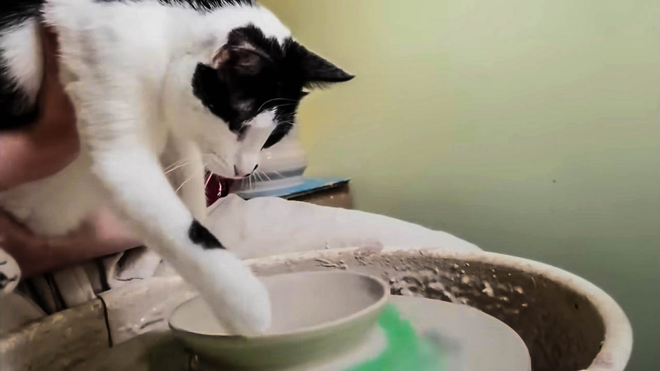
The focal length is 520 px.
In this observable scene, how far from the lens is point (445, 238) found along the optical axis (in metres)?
0.95

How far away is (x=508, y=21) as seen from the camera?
114cm

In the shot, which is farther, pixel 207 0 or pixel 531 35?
pixel 531 35

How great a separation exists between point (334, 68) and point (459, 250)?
0.33 meters

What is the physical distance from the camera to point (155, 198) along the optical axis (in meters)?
0.49

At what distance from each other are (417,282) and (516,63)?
2.07 ft

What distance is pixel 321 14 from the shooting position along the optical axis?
1486mm

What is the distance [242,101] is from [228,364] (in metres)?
0.28

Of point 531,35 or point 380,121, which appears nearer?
point 531,35

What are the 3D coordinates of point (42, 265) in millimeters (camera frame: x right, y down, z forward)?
(-378, 105, 686)

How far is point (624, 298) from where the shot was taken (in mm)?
1084

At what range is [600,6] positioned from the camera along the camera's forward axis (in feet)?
3.37

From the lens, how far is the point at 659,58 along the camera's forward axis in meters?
0.99

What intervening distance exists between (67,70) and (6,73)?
4.0 inches

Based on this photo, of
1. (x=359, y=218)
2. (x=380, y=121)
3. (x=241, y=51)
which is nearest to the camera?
(x=241, y=51)

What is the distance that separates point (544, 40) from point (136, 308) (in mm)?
946

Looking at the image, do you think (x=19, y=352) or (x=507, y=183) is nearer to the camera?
(x=19, y=352)

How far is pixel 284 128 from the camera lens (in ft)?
2.22

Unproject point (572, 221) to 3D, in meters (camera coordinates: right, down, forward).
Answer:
(0.52, 0.08, 1.12)

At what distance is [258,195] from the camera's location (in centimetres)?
139

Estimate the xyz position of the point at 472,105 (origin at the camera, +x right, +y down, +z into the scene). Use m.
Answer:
(0.34, -0.19, 1.23)

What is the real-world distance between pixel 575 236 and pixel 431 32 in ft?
1.90

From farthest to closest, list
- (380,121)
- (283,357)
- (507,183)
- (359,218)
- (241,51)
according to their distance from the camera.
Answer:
(380,121), (507,183), (359,218), (241,51), (283,357)
